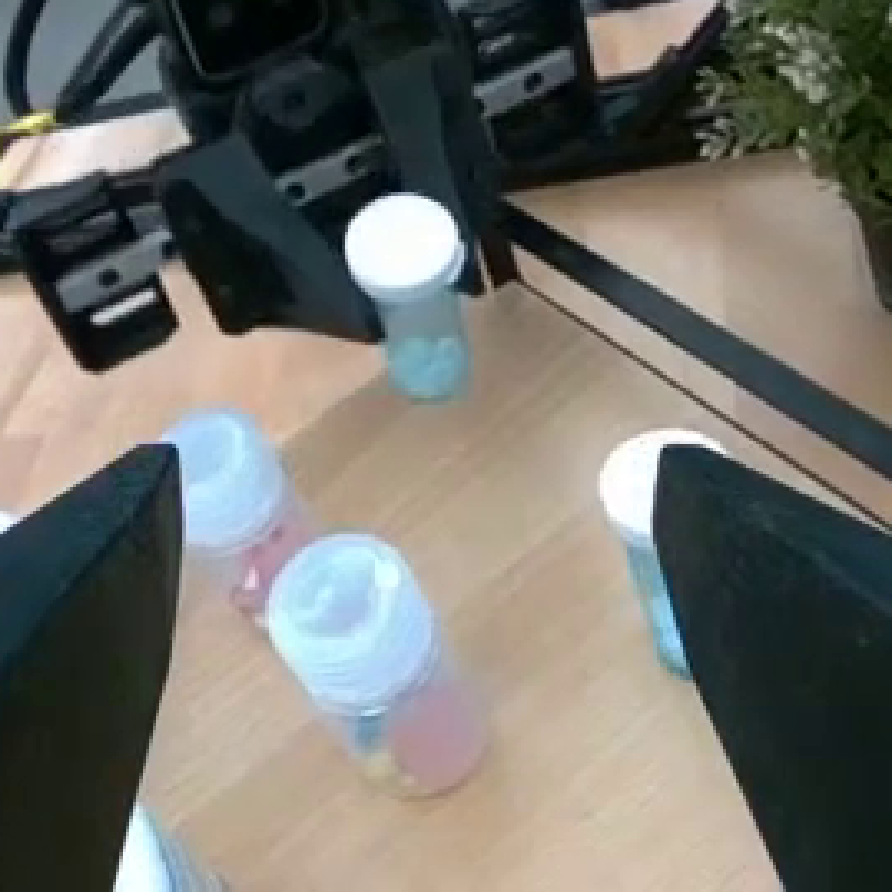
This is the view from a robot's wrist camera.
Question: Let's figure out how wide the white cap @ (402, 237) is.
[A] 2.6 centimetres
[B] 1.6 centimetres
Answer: A

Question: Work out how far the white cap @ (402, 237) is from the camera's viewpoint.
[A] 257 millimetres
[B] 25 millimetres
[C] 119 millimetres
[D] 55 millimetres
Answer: A

